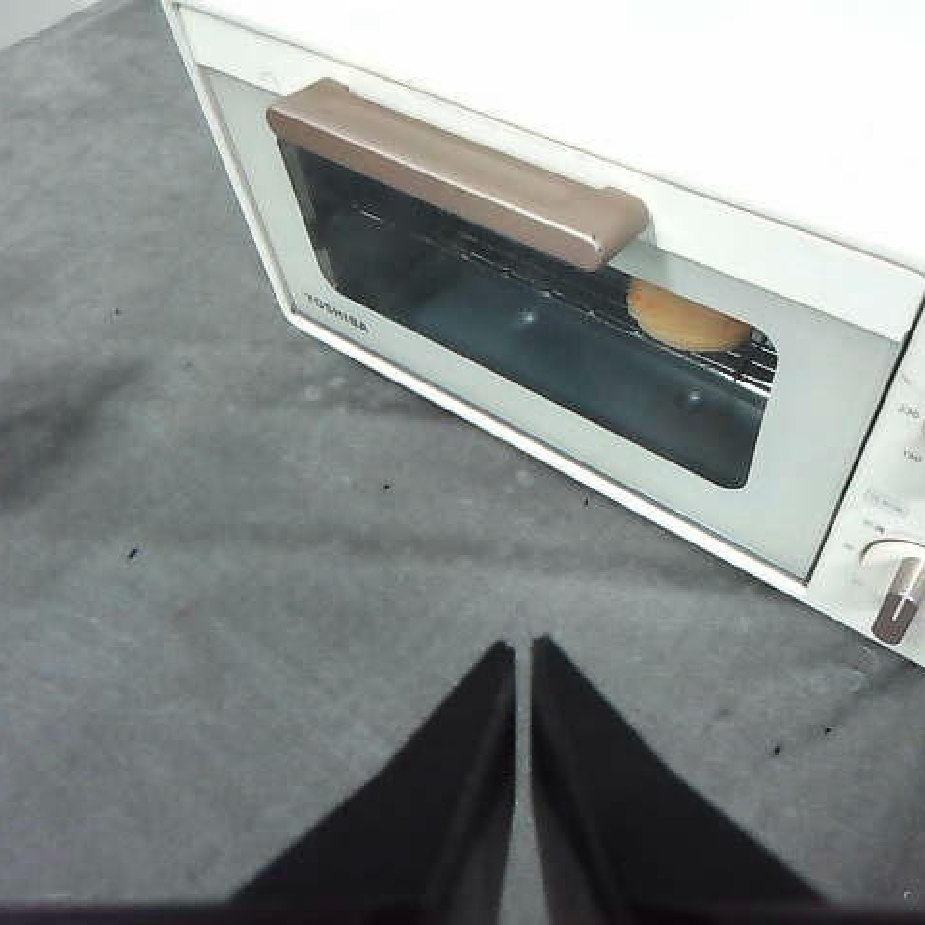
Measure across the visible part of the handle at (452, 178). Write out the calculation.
True span: about 2.2 cm
Edges: (441, 208), (468, 141)
Apparent span = sqrt((468 - 441)^2 + (208 - 141)^2) = 72 px
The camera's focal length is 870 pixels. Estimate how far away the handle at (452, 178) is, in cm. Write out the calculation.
Distance from the camera = focal length * true span / apparent span = 870 * 2.2 / 72 = 26.6 cm
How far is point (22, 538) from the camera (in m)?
0.423
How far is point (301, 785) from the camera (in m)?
0.347
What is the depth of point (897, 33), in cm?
27.0
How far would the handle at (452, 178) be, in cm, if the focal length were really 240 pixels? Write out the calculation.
Distance from the camera = focal length * true span / apparent span = 240 * 2.2 / 72 = 7.3 cm
